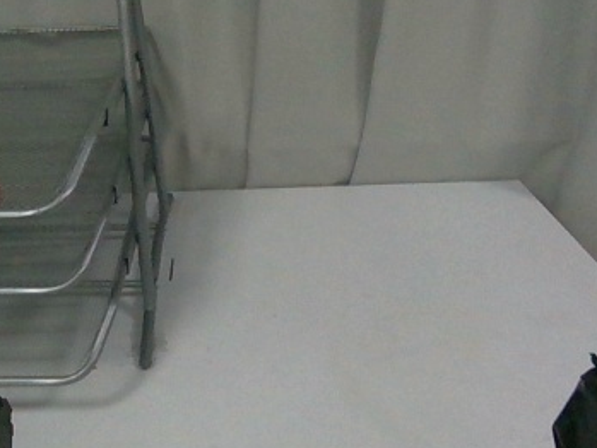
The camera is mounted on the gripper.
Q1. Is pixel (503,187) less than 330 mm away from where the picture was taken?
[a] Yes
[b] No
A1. b

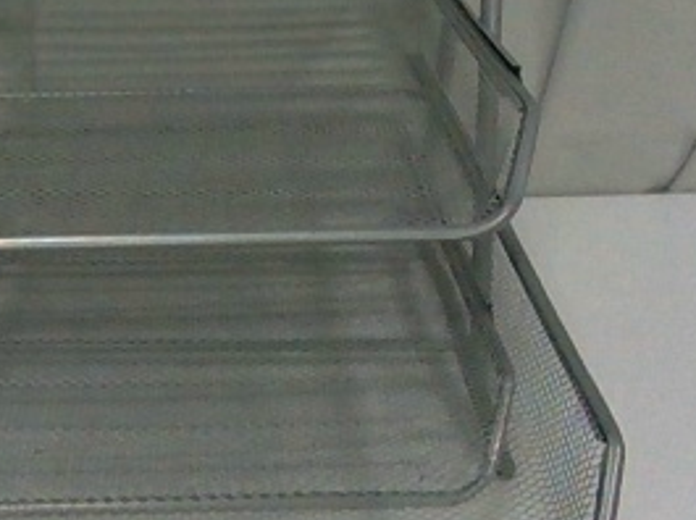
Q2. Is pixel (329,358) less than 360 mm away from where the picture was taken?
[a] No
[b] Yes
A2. a

